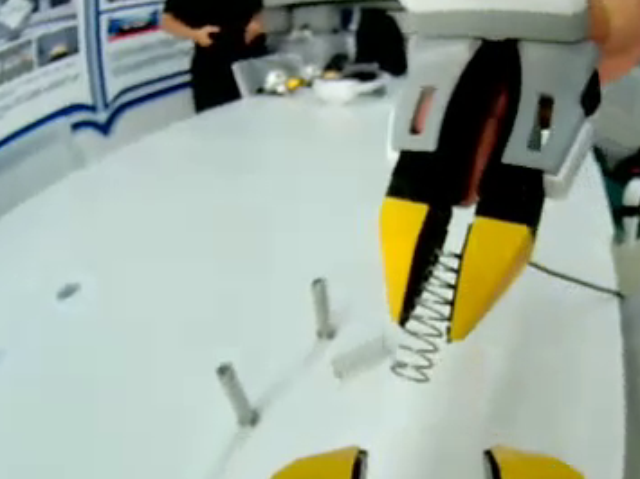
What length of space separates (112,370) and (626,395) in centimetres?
46.4

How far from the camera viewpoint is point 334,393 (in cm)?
27.2

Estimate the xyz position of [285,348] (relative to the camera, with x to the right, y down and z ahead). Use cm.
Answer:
(-3.2, 9.1, 31.7)

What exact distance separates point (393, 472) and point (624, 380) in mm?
225

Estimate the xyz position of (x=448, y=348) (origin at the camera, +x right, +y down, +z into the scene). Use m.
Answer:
(0.105, 0.091, 0.296)

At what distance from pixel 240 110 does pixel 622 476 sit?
126.1 cm

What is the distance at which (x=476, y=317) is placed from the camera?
0.410 ft

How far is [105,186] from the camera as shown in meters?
0.731

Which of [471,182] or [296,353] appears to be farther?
[296,353]

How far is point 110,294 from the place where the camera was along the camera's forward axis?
0.406 meters

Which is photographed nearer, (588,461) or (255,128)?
(588,461)

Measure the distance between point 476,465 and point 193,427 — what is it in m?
0.205

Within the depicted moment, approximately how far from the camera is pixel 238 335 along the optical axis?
0.334 metres

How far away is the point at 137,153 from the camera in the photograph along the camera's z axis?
89.8 cm

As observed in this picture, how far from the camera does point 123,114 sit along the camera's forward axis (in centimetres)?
205.6

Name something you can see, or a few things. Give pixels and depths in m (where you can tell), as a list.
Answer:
- spring [422, 335]
- short light cylinder [361, 357]: 0.291 m

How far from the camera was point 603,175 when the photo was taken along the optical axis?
0.893m
